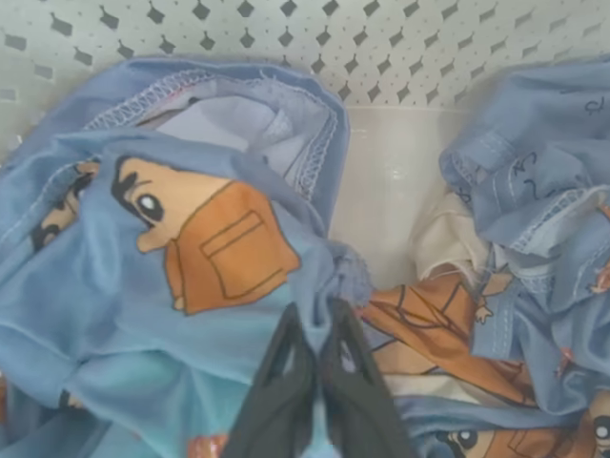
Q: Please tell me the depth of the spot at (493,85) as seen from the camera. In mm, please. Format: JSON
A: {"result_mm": 176}
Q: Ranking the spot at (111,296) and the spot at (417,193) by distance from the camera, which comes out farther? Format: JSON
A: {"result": "spot at (417,193)"}
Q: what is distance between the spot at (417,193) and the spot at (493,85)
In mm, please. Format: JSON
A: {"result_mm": 50}
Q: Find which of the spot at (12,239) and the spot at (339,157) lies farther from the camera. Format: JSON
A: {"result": "spot at (339,157)"}
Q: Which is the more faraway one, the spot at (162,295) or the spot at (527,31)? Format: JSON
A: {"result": "spot at (527,31)"}
